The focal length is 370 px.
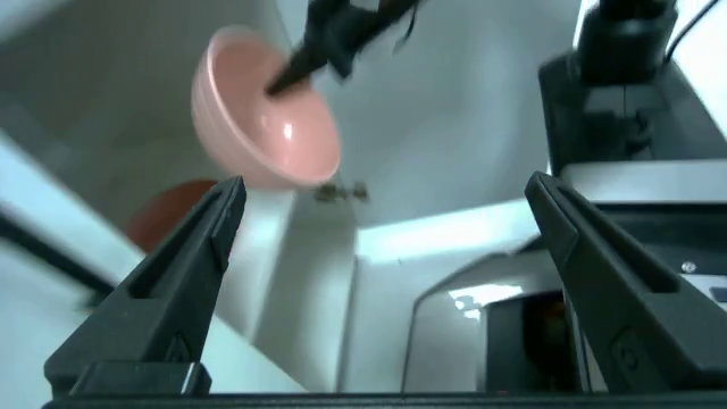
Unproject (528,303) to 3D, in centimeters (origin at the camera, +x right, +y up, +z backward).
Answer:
(24.9, -13.7, -55.8)

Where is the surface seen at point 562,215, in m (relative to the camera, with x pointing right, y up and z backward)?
(0.057, -0.001, -0.107)

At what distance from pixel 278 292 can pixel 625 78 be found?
627 mm

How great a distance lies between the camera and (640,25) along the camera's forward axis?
0.35 m

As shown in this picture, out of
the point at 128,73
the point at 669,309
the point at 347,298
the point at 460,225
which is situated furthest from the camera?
the point at 460,225

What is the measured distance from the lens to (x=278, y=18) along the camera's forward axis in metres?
0.48

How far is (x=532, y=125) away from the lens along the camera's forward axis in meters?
0.61

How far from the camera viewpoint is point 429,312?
1.929 ft

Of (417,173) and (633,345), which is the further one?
(417,173)

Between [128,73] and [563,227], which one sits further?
[128,73]

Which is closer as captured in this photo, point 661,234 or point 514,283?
point 661,234

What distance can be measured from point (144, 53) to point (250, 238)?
0.32m

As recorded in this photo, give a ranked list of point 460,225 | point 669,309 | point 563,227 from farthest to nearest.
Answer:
1. point 460,225
2. point 563,227
3. point 669,309

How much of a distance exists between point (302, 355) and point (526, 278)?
389mm

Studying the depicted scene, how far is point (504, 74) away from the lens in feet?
1.78

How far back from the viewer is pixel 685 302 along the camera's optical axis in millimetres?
75

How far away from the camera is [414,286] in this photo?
0.81 metres

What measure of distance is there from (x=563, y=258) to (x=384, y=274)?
75.4 cm

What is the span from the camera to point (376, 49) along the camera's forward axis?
20.16 inches

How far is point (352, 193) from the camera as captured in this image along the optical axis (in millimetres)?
705

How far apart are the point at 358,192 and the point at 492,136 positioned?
0.840ft

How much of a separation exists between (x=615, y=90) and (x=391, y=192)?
15.09 inches

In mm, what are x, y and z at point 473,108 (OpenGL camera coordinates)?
(172, 163, -581)
